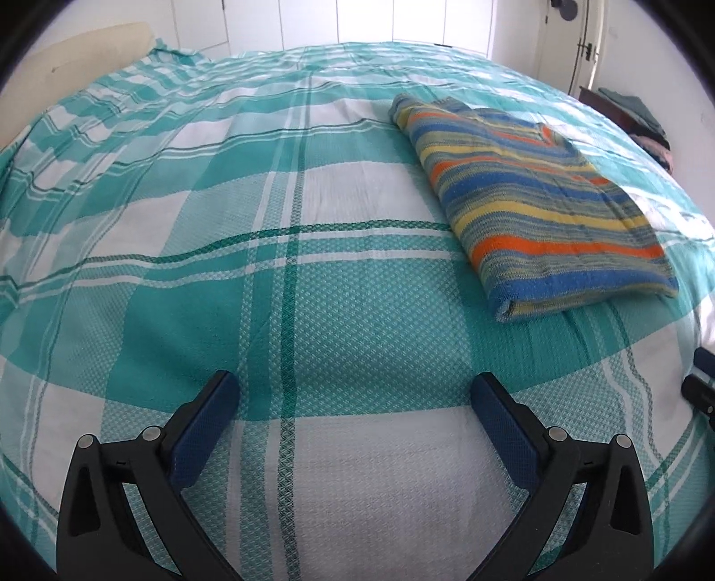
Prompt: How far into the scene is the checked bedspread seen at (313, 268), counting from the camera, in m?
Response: The camera is 0.122 m from the checked bedspread seen at (313, 268).

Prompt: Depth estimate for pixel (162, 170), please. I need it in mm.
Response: Pixel (162, 170) sits about 203 mm away.

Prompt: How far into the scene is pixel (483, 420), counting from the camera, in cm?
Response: 8.6 cm, roughly.

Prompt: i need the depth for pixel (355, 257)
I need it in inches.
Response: The depth is 4.9 in.

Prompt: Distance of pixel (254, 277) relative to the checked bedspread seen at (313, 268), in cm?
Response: Close to 2.8 cm.

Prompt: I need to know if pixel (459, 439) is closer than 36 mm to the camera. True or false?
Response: false

